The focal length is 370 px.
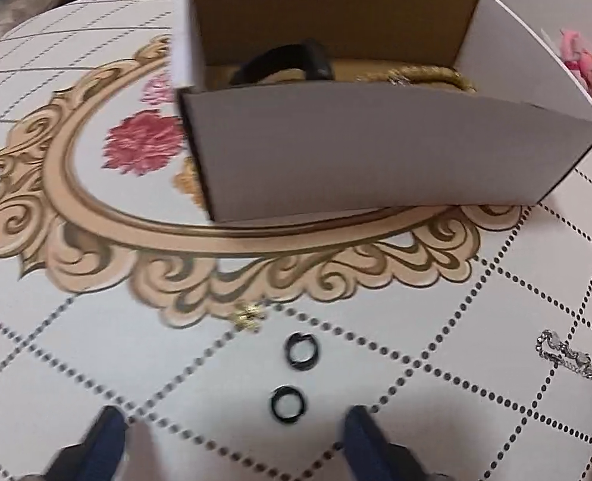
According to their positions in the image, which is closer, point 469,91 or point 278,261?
point 278,261

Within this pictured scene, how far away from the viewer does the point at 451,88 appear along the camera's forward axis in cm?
21.0

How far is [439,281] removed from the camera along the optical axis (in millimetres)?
147

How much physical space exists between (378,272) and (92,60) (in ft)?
0.774

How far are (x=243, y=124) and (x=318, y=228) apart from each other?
0.204ft

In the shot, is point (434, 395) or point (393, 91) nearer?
point (393, 91)

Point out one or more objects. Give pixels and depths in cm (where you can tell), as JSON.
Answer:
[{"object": "tiny gold charm", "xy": [250, 315], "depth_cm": 13.3}, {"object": "bracelet", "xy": [566, 355]}, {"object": "white cardboard box", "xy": [378, 158], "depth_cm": 12.8}]

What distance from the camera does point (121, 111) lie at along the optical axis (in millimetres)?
183

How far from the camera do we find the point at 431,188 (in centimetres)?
15.1

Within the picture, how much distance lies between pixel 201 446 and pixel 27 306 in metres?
0.098

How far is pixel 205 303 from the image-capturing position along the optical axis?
0.439 ft

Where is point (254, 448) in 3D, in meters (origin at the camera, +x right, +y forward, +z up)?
(-0.012, 0.111, -0.071)

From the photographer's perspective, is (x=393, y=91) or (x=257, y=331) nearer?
(x=393, y=91)

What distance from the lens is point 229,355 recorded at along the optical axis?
0.412ft

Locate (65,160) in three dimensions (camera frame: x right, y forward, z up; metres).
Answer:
(-0.119, 0.165, 0.049)

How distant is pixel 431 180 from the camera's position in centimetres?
14.5

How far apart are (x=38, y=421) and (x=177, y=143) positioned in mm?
143

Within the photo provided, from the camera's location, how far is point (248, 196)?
0.136 m
